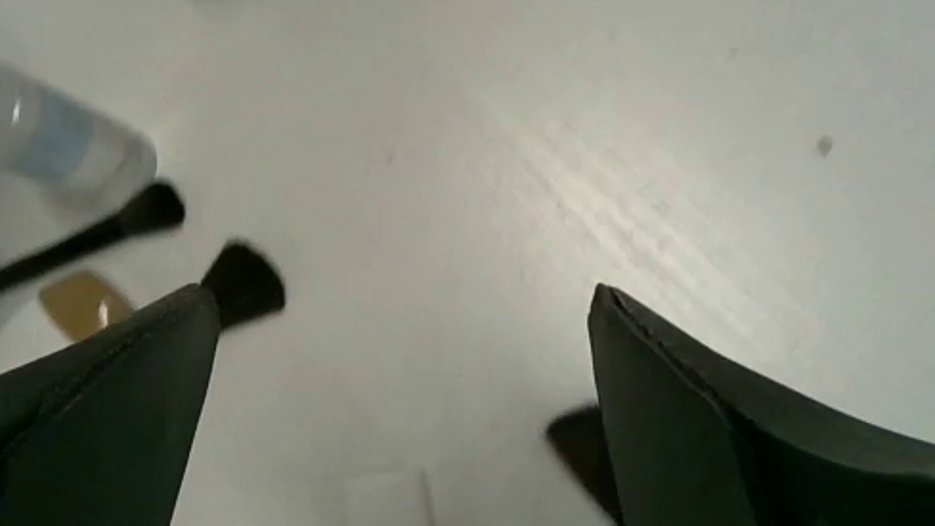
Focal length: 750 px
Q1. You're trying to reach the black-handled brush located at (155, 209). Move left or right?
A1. Left.

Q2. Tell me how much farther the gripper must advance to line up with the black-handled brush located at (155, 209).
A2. About 0.152 m.

